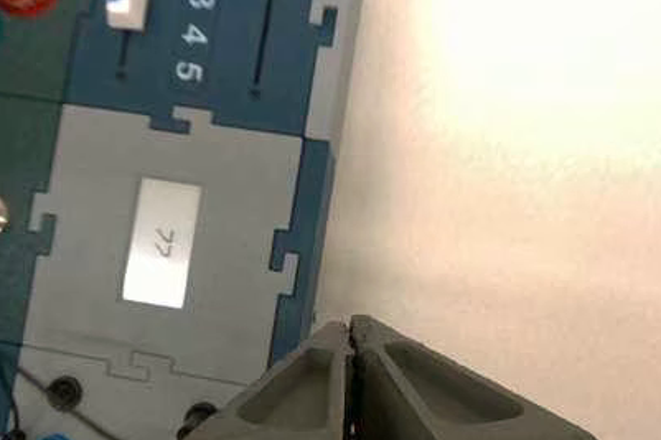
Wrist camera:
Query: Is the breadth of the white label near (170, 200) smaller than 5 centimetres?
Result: Yep
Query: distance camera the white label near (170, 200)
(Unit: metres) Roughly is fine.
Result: 0.28 metres
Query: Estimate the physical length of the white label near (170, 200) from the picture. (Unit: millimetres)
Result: 48 millimetres
